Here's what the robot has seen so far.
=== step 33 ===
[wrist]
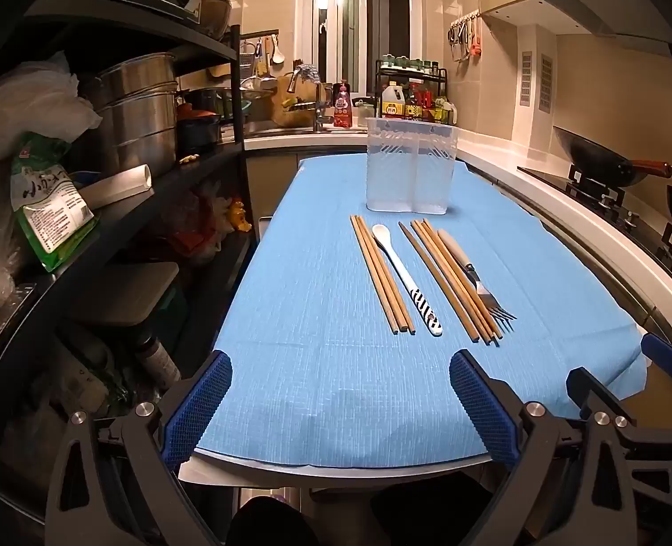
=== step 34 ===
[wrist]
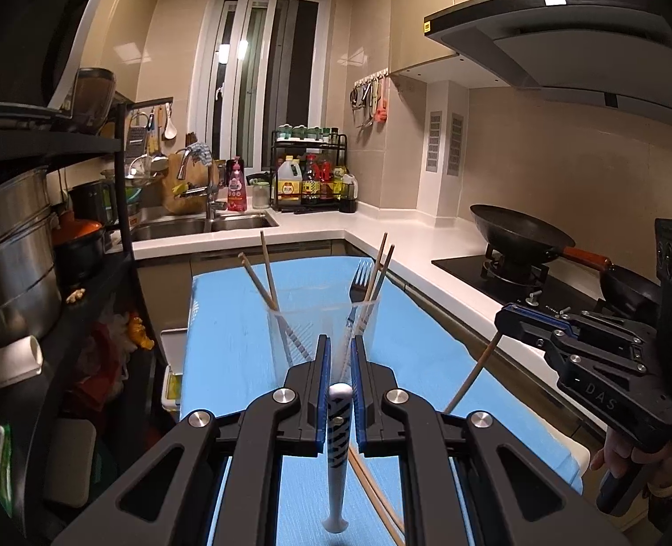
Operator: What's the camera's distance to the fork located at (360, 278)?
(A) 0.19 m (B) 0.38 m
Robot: B
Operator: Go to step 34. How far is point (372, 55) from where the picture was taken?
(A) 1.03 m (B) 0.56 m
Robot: A
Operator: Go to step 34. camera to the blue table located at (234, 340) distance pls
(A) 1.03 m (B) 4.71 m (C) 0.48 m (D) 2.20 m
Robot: C
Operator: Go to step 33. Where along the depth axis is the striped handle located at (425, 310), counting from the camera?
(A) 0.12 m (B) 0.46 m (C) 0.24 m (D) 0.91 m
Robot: C
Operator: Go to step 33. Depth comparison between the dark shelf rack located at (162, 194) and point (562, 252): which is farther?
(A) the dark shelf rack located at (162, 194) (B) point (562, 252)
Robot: A
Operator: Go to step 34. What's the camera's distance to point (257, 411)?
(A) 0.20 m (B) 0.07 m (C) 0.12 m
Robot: B
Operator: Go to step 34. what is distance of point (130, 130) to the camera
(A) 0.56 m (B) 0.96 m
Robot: B
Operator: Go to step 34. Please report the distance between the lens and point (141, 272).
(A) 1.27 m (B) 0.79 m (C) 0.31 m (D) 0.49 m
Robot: B
